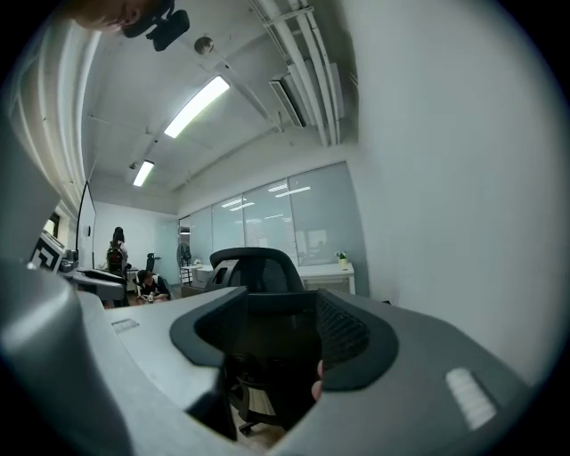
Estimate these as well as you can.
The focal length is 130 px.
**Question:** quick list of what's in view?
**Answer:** chair, white table, small plant, glass panels, ceiling lights, pipes, people, gripper

**Question:** In terms of depth, which comes first from the camera: the spot at x=292, y=203 or the spot at x=242, y=195? Answer in JSON.
**Answer:** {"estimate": "spot at x=292, y=203"}

**Question:** The chair at x=259, y=268 — depth (meters)? Round it. Answer in JSON.
**Answer:** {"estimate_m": 0.4}

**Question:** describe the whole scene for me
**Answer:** This is a wide fisheye view of an office-like room with white walls, glass panels along the back and exposed pipes on the ceiling. A black chair stands in front of a white table, and people are visible on the left side. Grey and black gripper parts fill the bottom of the frame.

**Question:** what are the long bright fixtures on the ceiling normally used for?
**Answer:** lighting the room

**Question:** Compared with the spot at x=240, y=183, is the spot at x=330, y=112 closer to the camera? Answer in JSON.
**Answer:** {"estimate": true}

**Question:** Find the distance between the spot at x=232, y=130 and the camera. Report lengths in meters. Round it. Answer in JSON.
**Answer:** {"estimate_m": 2.2}

